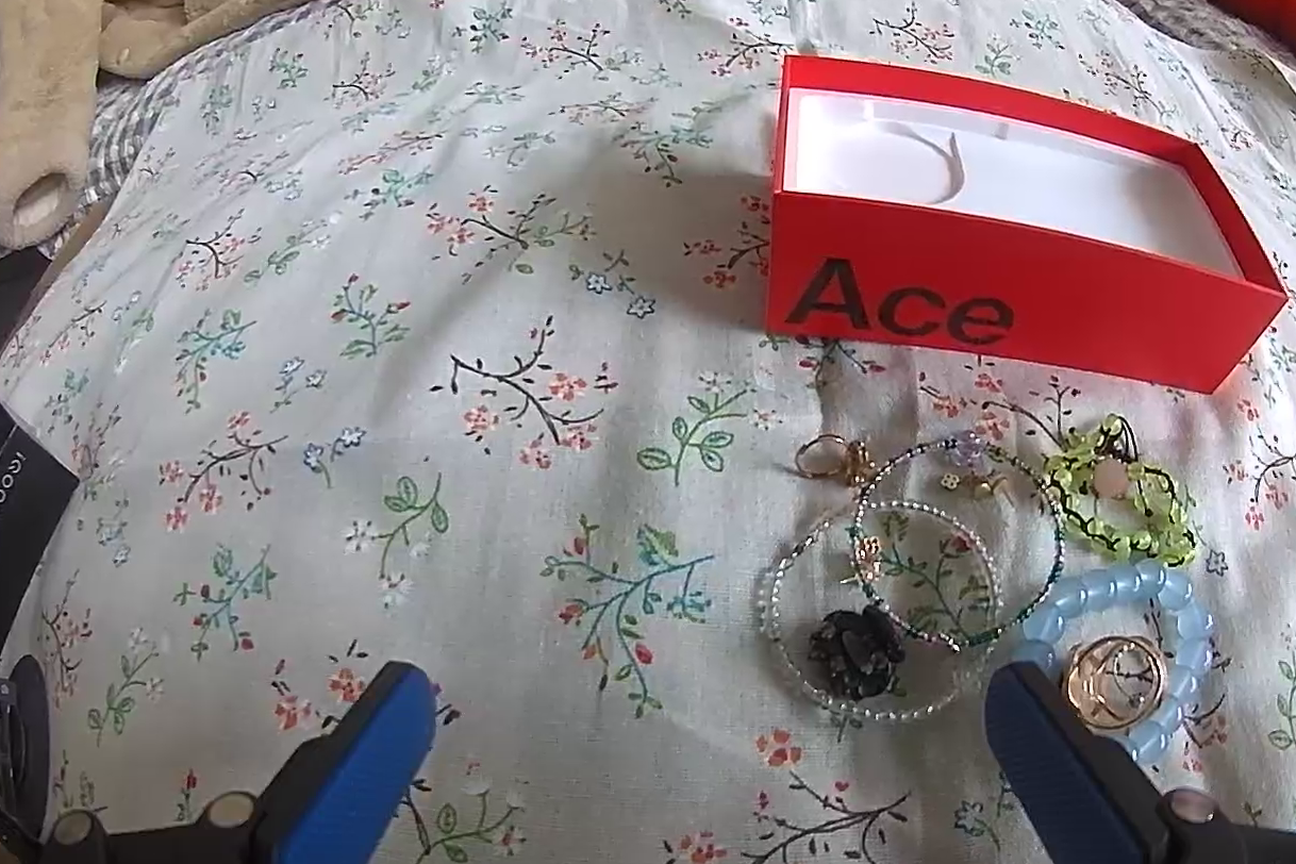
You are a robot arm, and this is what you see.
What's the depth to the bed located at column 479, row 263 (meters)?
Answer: 0.230 m
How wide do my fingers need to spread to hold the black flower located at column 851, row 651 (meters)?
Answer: 0.022 m
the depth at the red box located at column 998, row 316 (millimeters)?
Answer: 186 mm
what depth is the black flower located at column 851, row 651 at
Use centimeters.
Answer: 15.5 cm
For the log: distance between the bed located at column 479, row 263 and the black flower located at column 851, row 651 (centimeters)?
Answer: 19.0 cm
